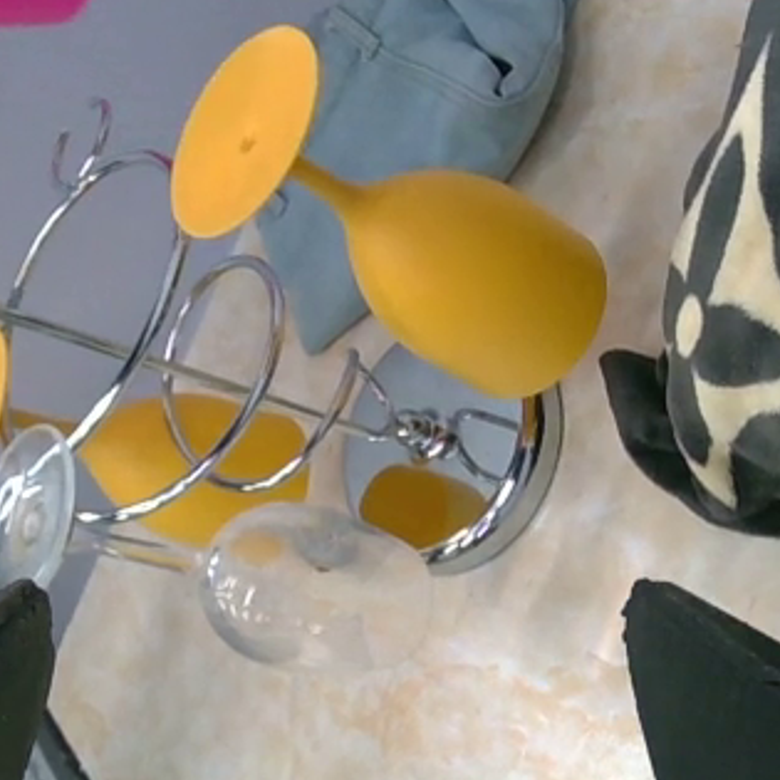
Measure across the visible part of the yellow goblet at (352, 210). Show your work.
Actual size ~ 18.0 cm
Edge pixels: (199, 99), (570, 368)
Size in pixels = sqrt((570 - 199)**2 + (368 - 99)**2) = 458 px
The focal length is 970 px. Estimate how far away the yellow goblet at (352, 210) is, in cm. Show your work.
Distance = focal length * actual size / size in pixels = 970 * 18.0 / 458 = 38.1 cm
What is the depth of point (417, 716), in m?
0.523
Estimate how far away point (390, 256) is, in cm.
36.3
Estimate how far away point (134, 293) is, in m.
0.803
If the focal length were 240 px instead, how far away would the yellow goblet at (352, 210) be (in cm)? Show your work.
Distance = focal length * actual size / size in pixels = 240 * 18.0 / 458 = 9.4 cm
